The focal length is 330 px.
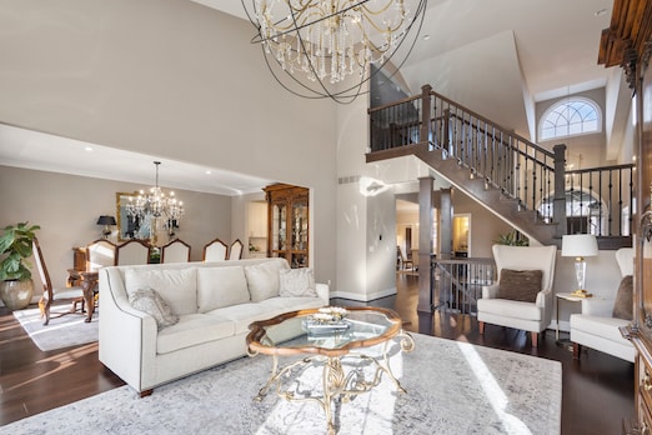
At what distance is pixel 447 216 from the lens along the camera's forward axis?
6.14 metres

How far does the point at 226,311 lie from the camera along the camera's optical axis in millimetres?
3111

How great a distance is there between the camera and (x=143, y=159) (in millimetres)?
5434

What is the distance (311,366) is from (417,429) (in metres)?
1.11

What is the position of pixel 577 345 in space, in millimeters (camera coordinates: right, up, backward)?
(2408, -1236, -3115)

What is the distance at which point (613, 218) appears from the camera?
818 centimetres

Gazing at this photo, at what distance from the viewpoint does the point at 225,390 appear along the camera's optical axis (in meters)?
2.35

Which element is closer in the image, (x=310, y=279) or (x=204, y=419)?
(x=204, y=419)

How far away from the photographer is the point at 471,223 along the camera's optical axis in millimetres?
9318

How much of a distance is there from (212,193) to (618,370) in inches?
317

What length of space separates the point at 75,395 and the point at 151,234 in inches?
207

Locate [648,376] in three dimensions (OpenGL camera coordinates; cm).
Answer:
(149, -74, -150)

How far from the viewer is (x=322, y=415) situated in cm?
203

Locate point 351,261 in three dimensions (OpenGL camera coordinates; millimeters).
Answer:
(482, -867, -6231)

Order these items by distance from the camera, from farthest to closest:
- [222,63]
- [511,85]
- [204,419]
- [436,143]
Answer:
1. [511,85]
2. [436,143]
3. [222,63]
4. [204,419]

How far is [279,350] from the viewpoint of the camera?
189 cm

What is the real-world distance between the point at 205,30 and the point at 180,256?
3.23 m

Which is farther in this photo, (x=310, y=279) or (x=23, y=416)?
(x=310, y=279)

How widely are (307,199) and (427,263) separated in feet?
8.11

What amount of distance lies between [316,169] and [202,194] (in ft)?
11.8

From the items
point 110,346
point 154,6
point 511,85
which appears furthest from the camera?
point 511,85

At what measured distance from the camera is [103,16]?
349cm

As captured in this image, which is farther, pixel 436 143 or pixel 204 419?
pixel 436 143
